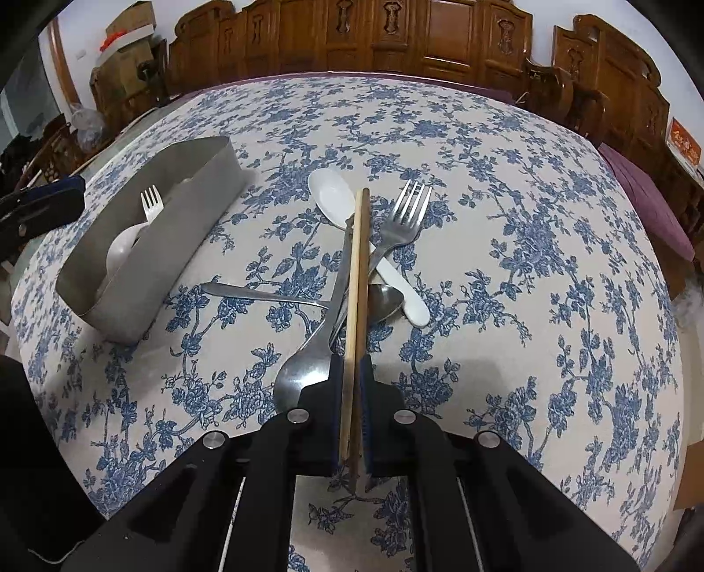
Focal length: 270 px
<question>Can you see whether the surface at 177,95 or the surface at 403,375 is farther from the camera?</question>
<answer>The surface at 177,95, I'd say.</answer>
<question>Depth reading at the surface at 421,421?</question>
<answer>Approximately 76 millimeters.</answer>
<question>What's the depth of the surface at 296,210 in this frame?</question>
<answer>It's 220 millimeters away.</answer>
<question>The surface at 245,504 or the surface at 336,512, farther from camera?</question>
<answer>The surface at 336,512, it's more distant.</answer>
<question>How far is the surface at 368,417 from where the picture was taken?</question>
<answer>80 millimeters.</answer>
<question>Straight-line distance, the surface at 245,504 to the surface at 368,417?</question>
<answer>Straight line: 47 millimeters.</answer>
